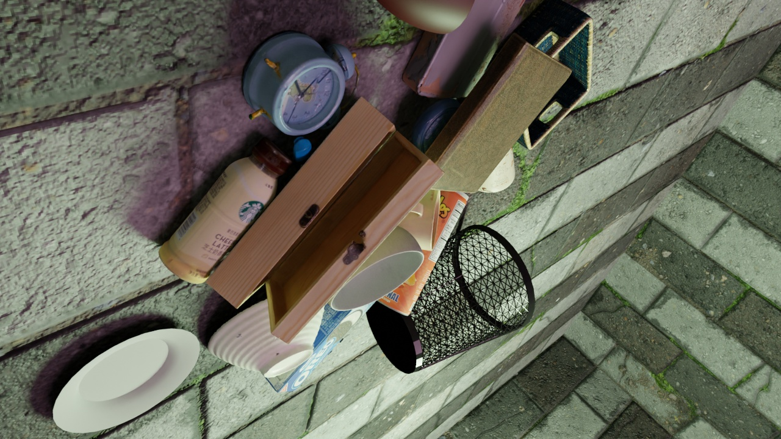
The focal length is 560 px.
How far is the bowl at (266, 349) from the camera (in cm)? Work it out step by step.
Opposite edges: (210, 339), (315, 339)
Actual span parallel to the image plane ~ 14.7 cm
Span in pixels = 315 - 210 = 105 px
Distance = focal length * actual span / span in pixels = 560 * 14.7 / 105 = 78.4 cm
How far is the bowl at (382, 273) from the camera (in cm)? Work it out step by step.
Opposite edges: (410, 233), (337, 310)
Actual span parallel to the image plane ~ 13.3 cm
Span in pixels = sqrt((410 - 337)**2 + (310 - 233)**2) = 106 px
Distance = focal length * actual span / span in pixels = 560 * 13.3 / 106 = 70.3 cm
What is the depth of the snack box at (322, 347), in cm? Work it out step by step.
Opposite edges: (272, 387), (374, 302)
Actual span parallel to the image plane ~ 21.6 cm
Span in pixels = sqrt((374 - 272)**2 + (387 - 302)**2) = 133 px
Distance = focal length * actual span / span in pixels = 560 * 21.6 / 133 = 90.9 cm
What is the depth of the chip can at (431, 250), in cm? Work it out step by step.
Opposite edges: (448, 190), (385, 306)
Actual span parallel to the image plane ~ 20.8 cm
Span in pixels = sqrt((448 - 385)**2 + (306 - 190)**2) = 132 px
Distance = focal length * actual span / span in pixels = 560 * 20.8 / 132 = 88.2 cm
